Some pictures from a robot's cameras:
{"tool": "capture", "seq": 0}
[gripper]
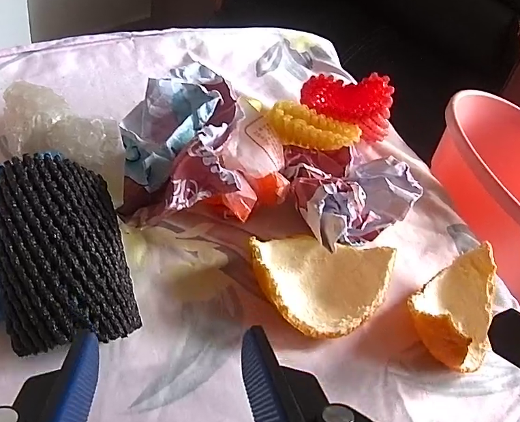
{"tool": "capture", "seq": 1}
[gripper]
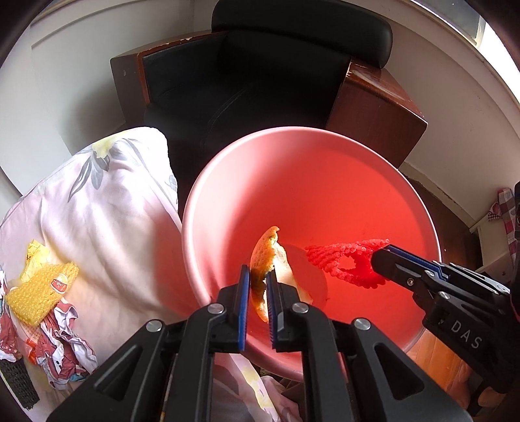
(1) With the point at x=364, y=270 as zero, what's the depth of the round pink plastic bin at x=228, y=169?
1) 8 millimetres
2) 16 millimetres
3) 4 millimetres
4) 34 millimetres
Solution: 4
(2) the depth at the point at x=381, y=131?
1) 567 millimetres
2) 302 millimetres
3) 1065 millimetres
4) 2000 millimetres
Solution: 2
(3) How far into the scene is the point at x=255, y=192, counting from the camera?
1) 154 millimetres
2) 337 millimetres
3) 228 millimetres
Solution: 3
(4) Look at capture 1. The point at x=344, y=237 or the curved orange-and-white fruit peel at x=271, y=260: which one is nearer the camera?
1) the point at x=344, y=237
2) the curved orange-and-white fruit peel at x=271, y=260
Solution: 2
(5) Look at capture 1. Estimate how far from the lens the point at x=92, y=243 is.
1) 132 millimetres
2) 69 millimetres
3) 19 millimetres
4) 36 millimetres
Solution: 1
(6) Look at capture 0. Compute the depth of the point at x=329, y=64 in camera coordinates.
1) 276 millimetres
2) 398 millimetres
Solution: 2
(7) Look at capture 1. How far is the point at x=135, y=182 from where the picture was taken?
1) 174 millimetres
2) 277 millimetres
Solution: 1
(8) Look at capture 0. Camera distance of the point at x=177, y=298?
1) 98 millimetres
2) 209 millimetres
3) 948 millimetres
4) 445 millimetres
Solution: 2
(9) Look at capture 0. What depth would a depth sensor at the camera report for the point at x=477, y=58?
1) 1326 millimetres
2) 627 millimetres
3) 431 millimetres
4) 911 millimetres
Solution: 4
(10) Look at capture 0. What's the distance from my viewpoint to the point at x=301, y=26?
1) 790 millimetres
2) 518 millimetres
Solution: 1
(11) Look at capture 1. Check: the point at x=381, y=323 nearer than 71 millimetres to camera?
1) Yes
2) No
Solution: 2
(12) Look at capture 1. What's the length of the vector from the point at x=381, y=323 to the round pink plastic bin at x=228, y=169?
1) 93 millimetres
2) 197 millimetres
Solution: 2
